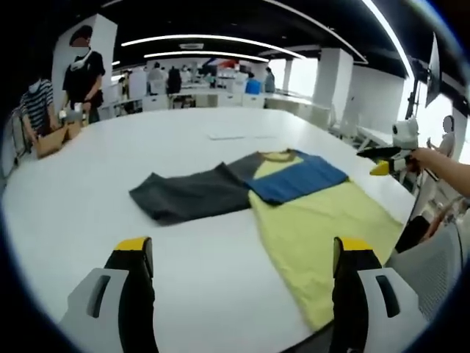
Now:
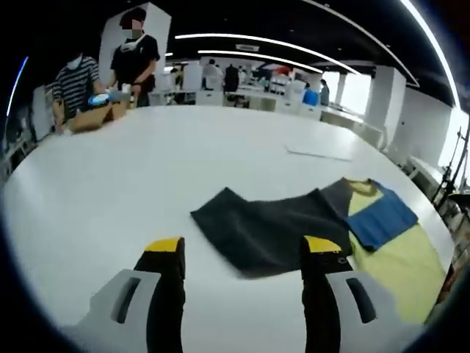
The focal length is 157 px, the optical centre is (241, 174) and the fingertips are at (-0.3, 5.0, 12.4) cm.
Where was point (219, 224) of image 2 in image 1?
[146, 196]
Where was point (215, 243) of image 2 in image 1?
[143, 207]
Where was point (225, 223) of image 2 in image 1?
[150, 195]
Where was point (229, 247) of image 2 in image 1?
[152, 209]
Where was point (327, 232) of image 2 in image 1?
[227, 193]
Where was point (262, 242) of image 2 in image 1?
[174, 202]
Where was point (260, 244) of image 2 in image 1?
[172, 204]
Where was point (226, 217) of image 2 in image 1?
[151, 190]
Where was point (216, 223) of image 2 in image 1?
[145, 196]
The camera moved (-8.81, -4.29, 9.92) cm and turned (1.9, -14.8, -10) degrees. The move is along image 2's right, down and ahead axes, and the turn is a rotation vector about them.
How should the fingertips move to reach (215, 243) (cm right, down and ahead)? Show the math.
Match in image 1: (143, 207)
Lens distortion: noticeable, but triangulation still works here
With the camera's turn undone = (143, 207) rotated by (-1.9, 14.8, 10) degrees = (188, 196)
Parallax in y = 196 - 243 = -47 px
Pixels from centre = 196 - 174 = 22 px
Depth = (focal length * move down - pixels from centre * move ahead) / parallax = (157 * (-4.29) - 22 * 9.92) / (-47) = (-673.53 - 218.24) / (-47) = -891.77 / (-47) = 19.0 cm
Right of the camera ~ -3.5 cm
Down from the camera ~ 9.0 cm
From the fingertips = (right, down, depth) - fingertips = (-3.5, 9.0, 19.0) - (-0.3, 5.0, 12.4) = (-3.2, 4.0, 6.6) cm
If I closed now, would that point be between the fingertips? no
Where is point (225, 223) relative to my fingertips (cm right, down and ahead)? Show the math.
Match in image 1: (150, 195)
Lens distortion: too large to triangulate
Estimated depth ~ 20.5 cm
Right of the camera ~ -2.2 cm
Down from the camera ~ 6.7 cm
From the fingertips = (right, down, depth) - fingertips = (-2.2, 6.7, 20.5) - (-0.3, 5.0, 12.4) = (-1.9, 1.7, 8.1) cm
If I closed now, would that point be between the fingertips? no
